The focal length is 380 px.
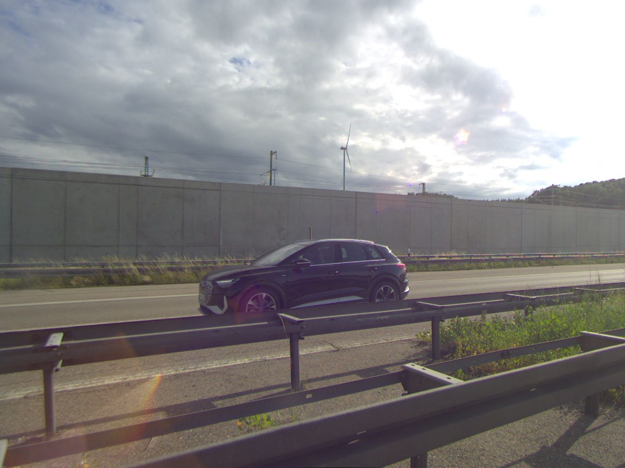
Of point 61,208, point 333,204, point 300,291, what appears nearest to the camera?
point 300,291

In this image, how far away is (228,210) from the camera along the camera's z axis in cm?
2459

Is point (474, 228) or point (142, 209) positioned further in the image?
point (474, 228)

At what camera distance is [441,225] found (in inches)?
1290

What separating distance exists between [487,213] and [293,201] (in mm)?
20089

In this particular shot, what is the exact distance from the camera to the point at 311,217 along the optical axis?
27.2 m

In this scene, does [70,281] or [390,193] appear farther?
[390,193]

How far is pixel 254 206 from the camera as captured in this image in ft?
83.2

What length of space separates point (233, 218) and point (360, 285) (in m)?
18.0

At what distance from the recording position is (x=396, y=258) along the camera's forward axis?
8691 mm

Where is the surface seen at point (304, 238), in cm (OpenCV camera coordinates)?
(-55, 29, 2693)

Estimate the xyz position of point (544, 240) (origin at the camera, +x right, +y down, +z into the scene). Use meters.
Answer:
(24.88, 0.69, 39.62)

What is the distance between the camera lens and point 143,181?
22461mm

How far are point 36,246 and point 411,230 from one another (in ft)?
80.6

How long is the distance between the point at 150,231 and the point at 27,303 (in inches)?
511

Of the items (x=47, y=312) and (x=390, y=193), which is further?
(x=390, y=193)

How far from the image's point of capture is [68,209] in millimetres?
20859

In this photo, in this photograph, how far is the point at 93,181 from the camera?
21412mm

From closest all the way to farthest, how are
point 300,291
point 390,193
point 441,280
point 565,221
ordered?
point 300,291 < point 441,280 < point 390,193 < point 565,221

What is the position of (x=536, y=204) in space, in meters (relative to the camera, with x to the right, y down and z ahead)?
(23.57, -2.96, 39.00)

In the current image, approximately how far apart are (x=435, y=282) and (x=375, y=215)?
21430 mm

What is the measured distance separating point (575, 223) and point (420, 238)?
23.8 m

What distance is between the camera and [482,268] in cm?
2213
